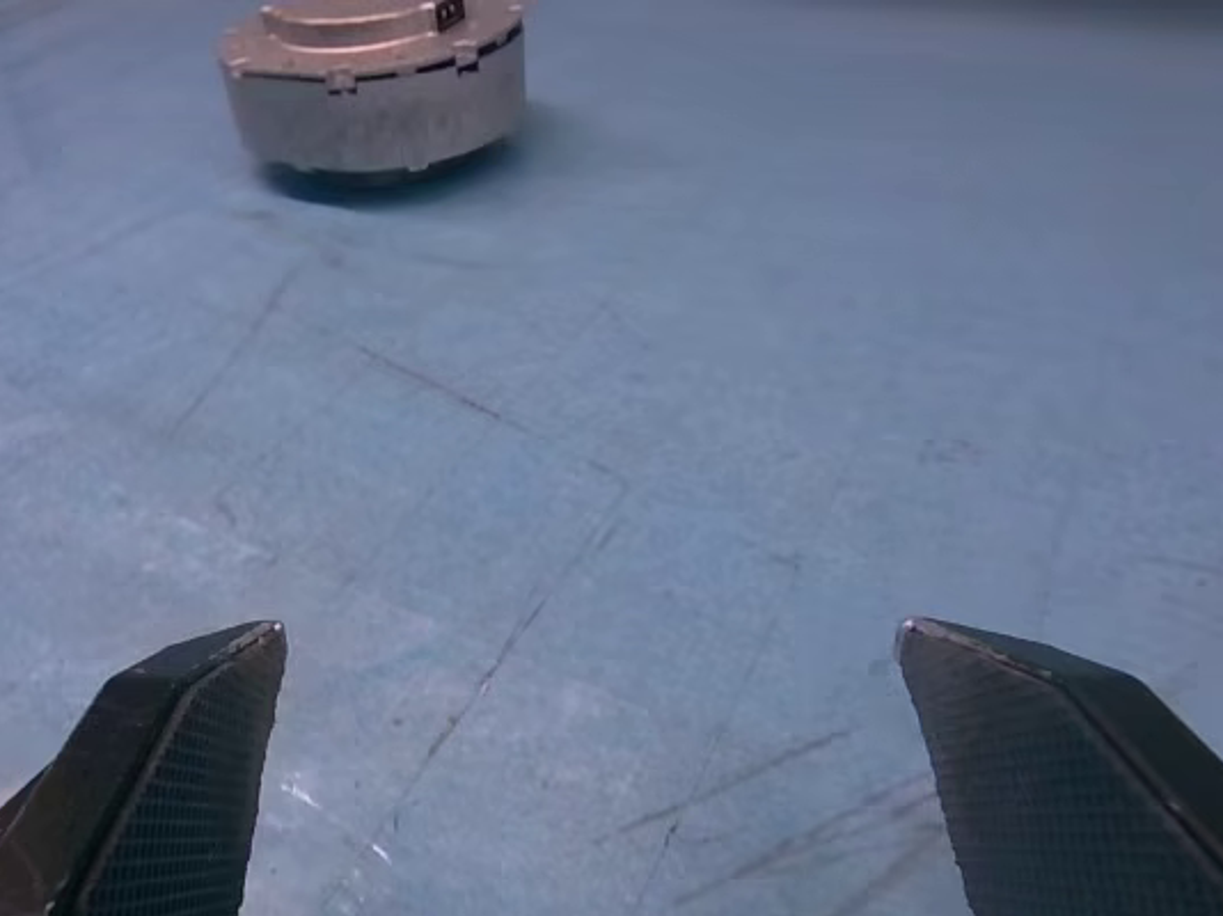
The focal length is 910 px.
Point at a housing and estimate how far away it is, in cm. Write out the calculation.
Pixel: (372, 90)
Endpoints: (225, 87), (525, 87)
Span in pixels = 525 − 225 = 300 px
Real span ≈ 9.3 cm
Distance from the camera = focal length × real span / span in pixels = 910 × 9.3 / 300 = 28.2 cm
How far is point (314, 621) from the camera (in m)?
0.161
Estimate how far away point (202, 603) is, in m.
0.166
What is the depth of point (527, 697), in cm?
14.6
